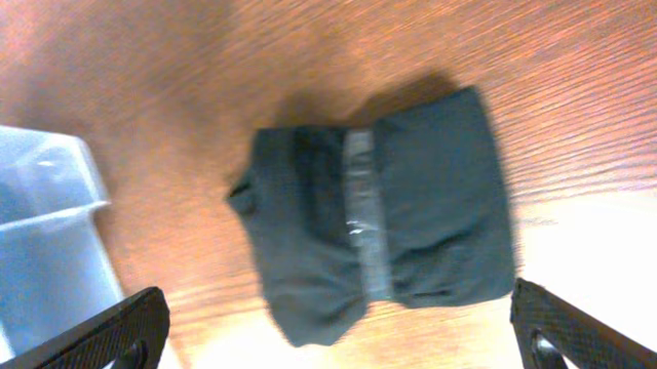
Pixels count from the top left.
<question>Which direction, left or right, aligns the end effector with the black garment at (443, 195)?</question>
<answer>right</answer>
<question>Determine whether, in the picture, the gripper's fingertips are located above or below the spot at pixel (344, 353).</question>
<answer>Above</answer>
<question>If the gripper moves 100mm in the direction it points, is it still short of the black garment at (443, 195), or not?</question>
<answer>No</answer>
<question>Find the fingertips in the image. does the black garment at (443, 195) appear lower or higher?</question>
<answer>Higher</answer>
